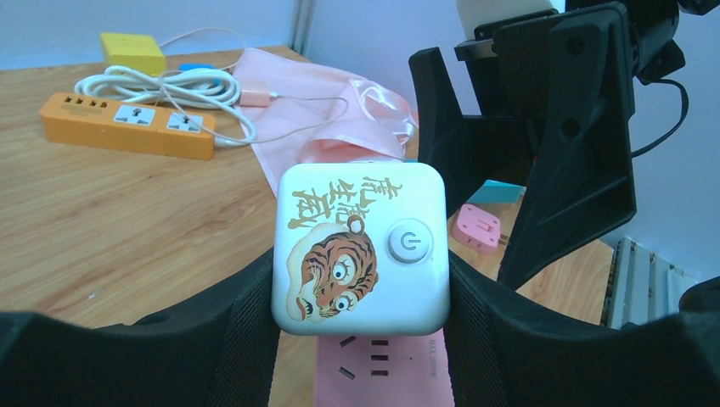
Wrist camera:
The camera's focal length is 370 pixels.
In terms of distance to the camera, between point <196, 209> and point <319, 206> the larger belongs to point <196, 209>.
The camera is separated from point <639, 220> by fifty-seven centimetres.
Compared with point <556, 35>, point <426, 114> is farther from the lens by eight centimetres.
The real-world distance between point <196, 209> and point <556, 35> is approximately thirty-three centimetres.
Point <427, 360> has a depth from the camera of sixteen centimetres.
